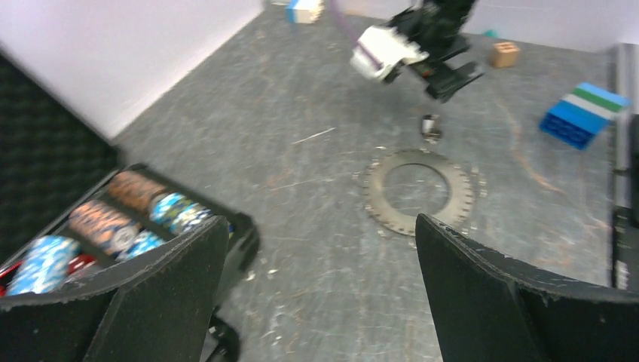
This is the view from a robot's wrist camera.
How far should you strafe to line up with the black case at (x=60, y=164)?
12.6 inches left

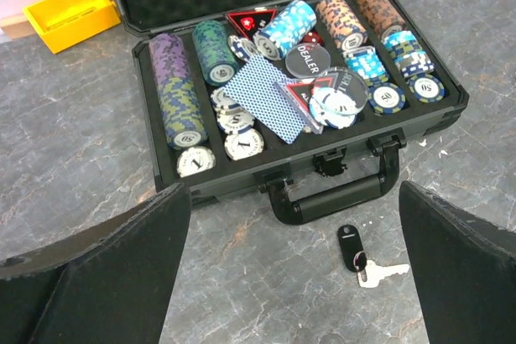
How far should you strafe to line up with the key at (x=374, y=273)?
3.0 inches right

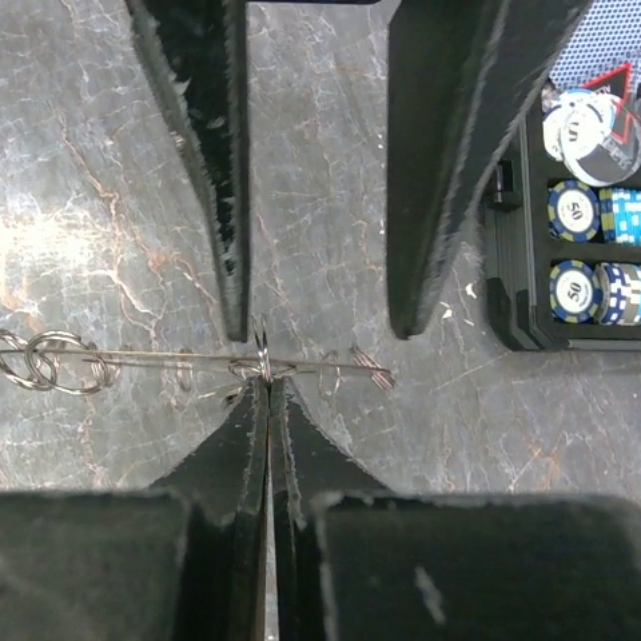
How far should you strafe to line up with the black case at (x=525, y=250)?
6.1 inches right

